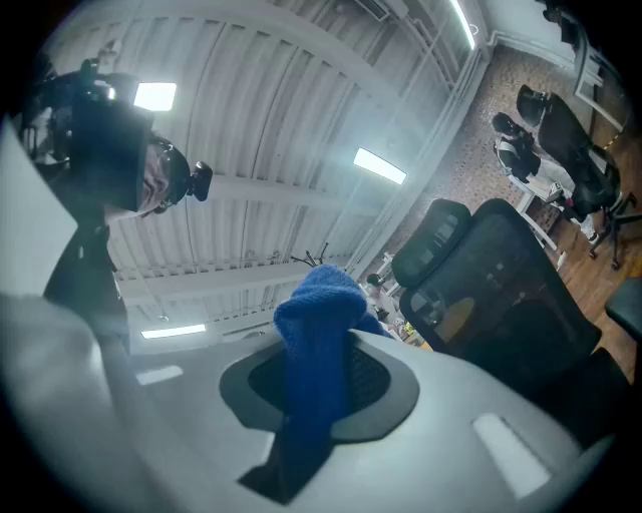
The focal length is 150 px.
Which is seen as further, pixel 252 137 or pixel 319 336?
pixel 252 137

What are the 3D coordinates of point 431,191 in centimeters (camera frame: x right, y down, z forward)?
(176.0, -100.4, 203.4)

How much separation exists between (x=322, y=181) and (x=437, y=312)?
6.271 ft

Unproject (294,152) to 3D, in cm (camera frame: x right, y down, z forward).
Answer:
(-30.4, -110.5, 146.0)

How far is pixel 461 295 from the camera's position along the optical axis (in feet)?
1.149

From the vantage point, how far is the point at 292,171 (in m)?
1.621

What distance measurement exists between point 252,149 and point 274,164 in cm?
28.3

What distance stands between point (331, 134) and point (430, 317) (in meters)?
1.893

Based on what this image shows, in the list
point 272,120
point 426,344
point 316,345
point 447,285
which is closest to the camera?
point 316,345

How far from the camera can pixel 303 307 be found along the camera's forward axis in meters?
0.081

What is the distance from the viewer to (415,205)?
2299 millimetres

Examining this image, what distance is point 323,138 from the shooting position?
1461mm

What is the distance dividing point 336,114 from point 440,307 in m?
1.919

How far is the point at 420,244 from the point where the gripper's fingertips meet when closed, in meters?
0.518

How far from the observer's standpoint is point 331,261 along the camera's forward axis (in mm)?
3180

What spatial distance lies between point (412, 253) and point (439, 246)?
0.331ft

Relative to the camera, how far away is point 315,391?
0.249 ft

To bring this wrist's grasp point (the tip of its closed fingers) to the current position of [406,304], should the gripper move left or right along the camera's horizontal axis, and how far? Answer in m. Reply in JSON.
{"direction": "right", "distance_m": 0.326}

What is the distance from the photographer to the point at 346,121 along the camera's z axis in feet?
4.571

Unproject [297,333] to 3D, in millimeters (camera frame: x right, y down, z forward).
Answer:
(-14, 45, 80)

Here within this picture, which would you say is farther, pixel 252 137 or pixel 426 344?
pixel 252 137

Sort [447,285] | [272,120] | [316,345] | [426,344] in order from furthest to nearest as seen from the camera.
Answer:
[272,120] > [426,344] > [447,285] > [316,345]

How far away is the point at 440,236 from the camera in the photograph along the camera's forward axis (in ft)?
1.341

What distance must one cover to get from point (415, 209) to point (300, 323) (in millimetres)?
2864

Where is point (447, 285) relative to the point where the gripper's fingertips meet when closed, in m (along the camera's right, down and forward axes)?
(0.403, 0.045, 0.288)

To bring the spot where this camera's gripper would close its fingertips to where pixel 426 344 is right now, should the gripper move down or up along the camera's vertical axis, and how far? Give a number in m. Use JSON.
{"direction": "down", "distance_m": 0.491}

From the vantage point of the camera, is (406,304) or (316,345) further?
(406,304)
